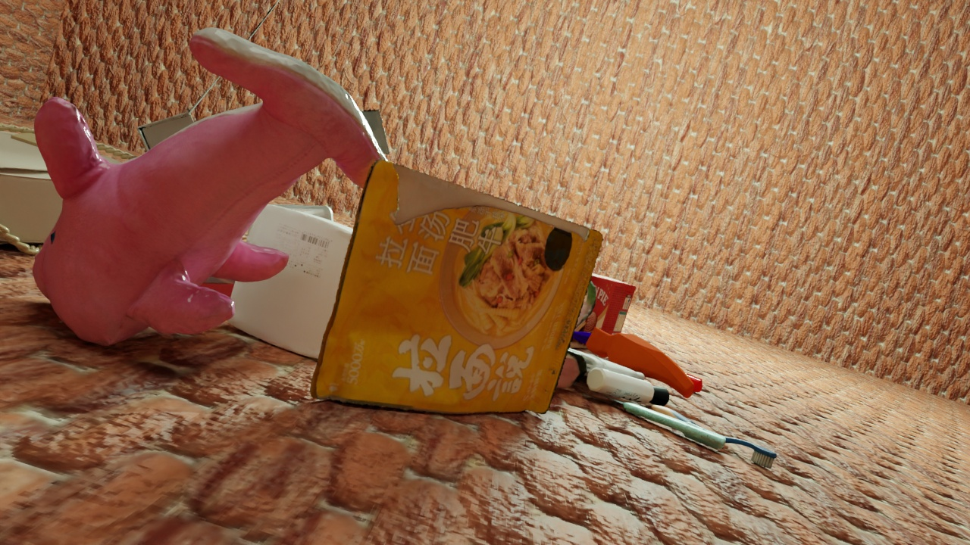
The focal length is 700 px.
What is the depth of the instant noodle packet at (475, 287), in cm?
51.8
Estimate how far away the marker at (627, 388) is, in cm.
73.8
